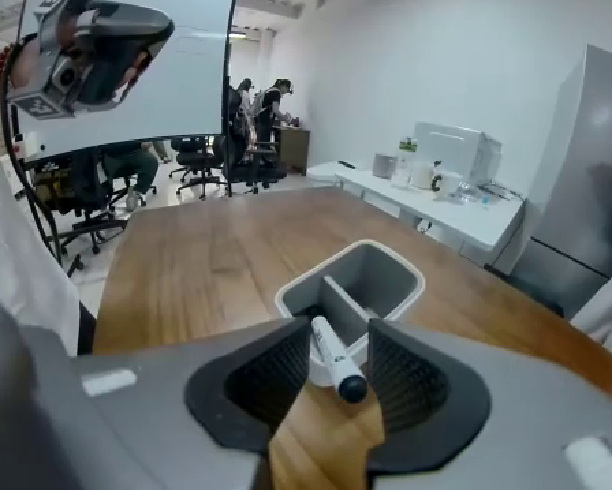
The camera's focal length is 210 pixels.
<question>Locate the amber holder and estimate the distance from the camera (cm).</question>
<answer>I can't answer that: there isn't an amber holder in the photo.</answer>
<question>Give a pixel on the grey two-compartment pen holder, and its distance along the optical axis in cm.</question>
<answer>(396, 275), 21.0cm</answer>
